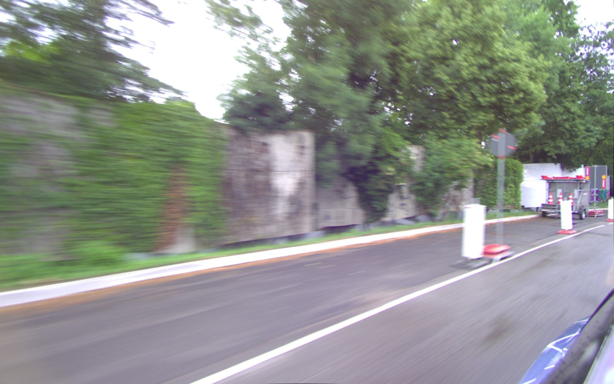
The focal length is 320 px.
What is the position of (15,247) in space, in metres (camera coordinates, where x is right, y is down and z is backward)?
(-6.23, 1.23, -6.88)

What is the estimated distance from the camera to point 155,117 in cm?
852

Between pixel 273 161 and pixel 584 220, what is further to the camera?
pixel 584 220

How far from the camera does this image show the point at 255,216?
11563mm

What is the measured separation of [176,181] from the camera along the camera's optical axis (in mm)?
8512

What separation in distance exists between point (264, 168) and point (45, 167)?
6.34 meters

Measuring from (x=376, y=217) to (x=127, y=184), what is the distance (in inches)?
424

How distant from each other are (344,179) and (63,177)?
1115cm

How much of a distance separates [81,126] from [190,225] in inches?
140

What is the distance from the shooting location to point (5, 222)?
6.71 meters

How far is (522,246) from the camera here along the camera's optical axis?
9090 millimetres

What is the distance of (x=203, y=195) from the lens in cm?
888

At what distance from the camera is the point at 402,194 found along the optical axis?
1538cm

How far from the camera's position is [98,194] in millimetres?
8100

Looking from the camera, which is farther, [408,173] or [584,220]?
[584,220]

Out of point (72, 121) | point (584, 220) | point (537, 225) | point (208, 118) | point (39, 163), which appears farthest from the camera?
point (584, 220)

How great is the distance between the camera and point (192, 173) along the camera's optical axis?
326 inches

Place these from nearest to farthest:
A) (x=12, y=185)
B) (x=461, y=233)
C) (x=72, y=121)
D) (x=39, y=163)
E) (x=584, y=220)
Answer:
1. (x=12, y=185)
2. (x=39, y=163)
3. (x=72, y=121)
4. (x=461, y=233)
5. (x=584, y=220)

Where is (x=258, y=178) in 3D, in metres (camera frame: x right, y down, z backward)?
(-1.64, -0.36, -11.71)

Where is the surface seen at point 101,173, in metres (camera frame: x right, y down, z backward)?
(-5.18, -0.36, -8.15)

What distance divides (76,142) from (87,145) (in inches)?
9.7

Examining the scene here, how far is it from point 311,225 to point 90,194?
6999mm

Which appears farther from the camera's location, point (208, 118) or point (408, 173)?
point (408, 173)
